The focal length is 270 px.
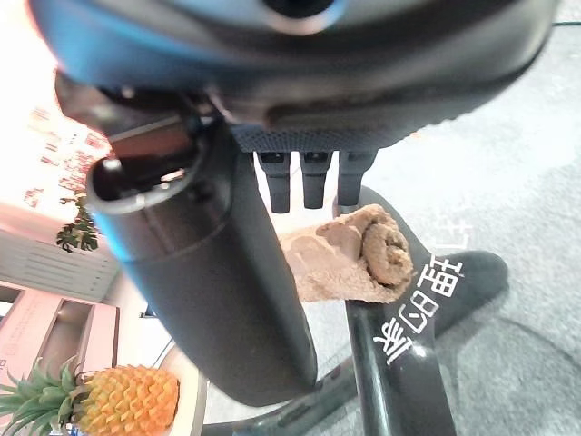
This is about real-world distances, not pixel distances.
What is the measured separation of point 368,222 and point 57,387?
1.426 feet

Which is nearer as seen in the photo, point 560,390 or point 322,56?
point 322,56

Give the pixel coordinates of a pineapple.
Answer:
(117,400)

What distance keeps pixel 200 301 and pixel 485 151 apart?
69.2 cm

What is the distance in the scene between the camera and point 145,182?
6.4 cm

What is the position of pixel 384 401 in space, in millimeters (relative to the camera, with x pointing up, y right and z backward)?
(-131, 72, -203)

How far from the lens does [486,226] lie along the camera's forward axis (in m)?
0.517

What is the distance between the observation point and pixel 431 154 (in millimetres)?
688

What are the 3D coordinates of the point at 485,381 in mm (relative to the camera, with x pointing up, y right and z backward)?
(-247, 311, -427)

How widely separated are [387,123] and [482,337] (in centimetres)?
53.3

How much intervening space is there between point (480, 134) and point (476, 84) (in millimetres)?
693

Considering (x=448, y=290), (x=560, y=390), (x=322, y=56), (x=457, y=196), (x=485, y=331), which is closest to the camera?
(x=322, y=56)

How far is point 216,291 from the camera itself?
0.071 m

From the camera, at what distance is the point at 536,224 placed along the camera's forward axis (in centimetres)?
45.4

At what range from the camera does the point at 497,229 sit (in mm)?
501

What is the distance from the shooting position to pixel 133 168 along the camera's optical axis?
0.204 ft

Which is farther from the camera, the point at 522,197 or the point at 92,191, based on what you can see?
the point at 522,197

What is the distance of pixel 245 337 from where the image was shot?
81mm

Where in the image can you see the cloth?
(349, 258)
